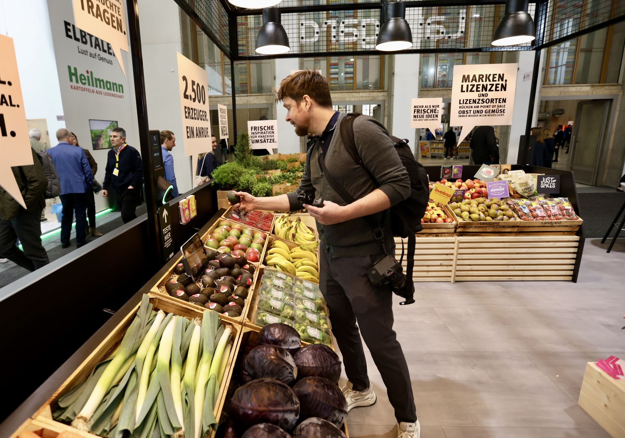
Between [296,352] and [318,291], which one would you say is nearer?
[296,352]

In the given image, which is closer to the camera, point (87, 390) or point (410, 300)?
point (87, 390)

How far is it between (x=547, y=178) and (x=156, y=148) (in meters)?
4.47

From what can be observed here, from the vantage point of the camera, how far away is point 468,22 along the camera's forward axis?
9.46 m

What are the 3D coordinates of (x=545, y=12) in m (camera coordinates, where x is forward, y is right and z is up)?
(4.93, 3.20, 2.84)

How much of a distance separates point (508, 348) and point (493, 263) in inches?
59.7

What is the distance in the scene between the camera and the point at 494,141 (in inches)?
257

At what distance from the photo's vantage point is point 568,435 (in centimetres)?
205

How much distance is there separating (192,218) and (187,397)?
2105mm

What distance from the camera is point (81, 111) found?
655 cm

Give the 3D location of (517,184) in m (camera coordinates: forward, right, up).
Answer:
(4.54, 2.59, 0.44)

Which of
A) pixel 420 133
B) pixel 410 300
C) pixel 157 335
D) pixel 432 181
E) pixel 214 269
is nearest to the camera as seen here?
pixel 157 335

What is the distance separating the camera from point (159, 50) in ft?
26.7

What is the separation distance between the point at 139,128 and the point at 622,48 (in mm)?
12961

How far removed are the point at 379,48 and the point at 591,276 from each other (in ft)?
12.7

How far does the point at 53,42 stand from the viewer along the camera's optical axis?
5.90 meters

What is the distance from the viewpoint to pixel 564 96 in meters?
10.4

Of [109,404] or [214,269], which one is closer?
[109,404]

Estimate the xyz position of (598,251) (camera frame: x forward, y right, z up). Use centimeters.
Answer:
(516, 411, -47)

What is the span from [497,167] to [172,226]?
4479 mm

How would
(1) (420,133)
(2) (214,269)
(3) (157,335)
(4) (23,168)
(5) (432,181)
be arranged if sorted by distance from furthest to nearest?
(1) (420,133) > (5) (432,181) > (4) (23,168) > (2) (214,269) > (3) (157,335)

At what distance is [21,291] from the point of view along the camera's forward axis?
130 centimetres

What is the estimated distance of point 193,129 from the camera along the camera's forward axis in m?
2.97
